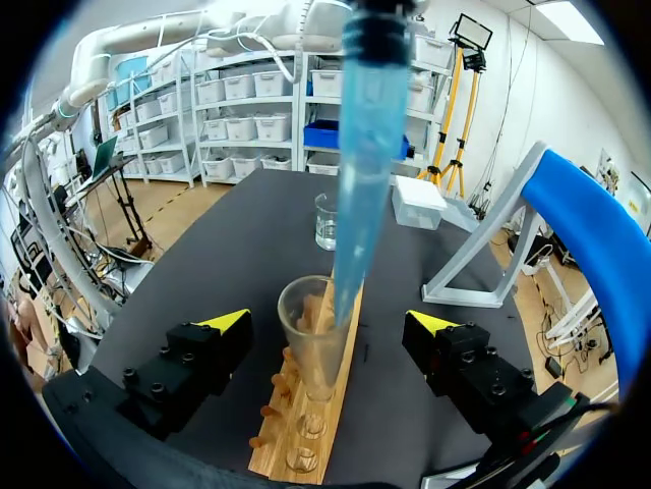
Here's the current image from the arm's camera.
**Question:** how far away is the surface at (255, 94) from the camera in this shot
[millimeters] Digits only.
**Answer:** 1609

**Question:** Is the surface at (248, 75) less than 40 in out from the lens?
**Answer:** No

